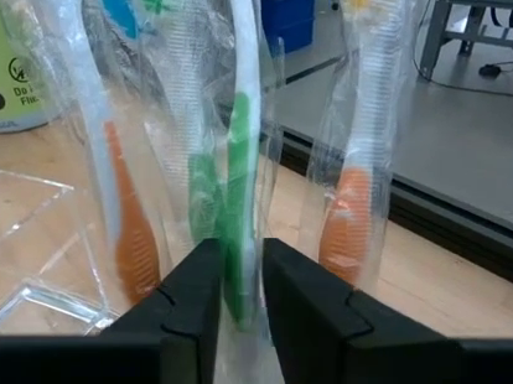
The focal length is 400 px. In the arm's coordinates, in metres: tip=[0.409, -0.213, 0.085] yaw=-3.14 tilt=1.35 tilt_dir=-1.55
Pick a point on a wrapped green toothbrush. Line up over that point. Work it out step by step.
Wrapped green toothbrush: at (237, 146)
Going straight down, the gripper lands at: (240, 252)
Offset right in the image ≈ 0.001 m
Offset up in the image ≈ 0.005 m
Image right, in the arm's axes = (cos(yaw), sin(yaw)) = (cos(-3.14), sin(-3.14)) = (-1.000, -0.002)
Image up, in the arm's axes = (-sin(yaw), cos(yaw)) = (0.002, -1.000)
Move = offset right * image right + offset up * image up = 0.001 * (-1.000, -0.002) + 0.005 * (0.002, -1.000) = (-0.001, -0.005) m
Goal = tip + move = (0.409, -0.213) + (-0.001, -0.005) = (0.408, -0.218) m
Distance to move = sqrt((-0.001)^2 + (-0.005)^2) = 0.005 m
Lined up before moving (within 0.02 m)? 0.005 < 0.02, so yes
